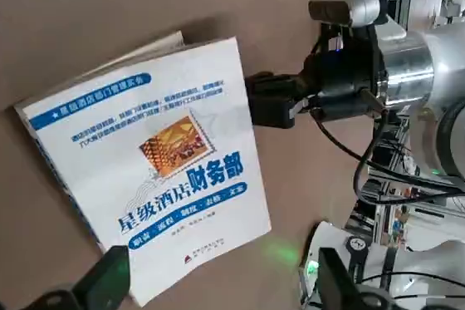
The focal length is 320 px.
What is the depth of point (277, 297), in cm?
72.6
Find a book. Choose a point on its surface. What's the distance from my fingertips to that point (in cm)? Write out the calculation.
Where the fingertips would meet: pixel (226, 251), depth ~ 15.6 cm
Book: pixel (146, 138), depth ~ 27.7 cm
Forward = object depth - fingertip depth = 27.7 - 15.6 = 12.1 cm
Right of the fingertips ~ -7.5 cm
Down from the fingertips ~ -5.8 cm
Straight-line distance = sqrt(forward**2 + right**2 + down**2) = sqrt(12.1**2 + (-7.5)**2 + (-5.8)**2) = 15.4 cm
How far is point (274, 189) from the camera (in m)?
0.603
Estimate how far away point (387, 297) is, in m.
0.099
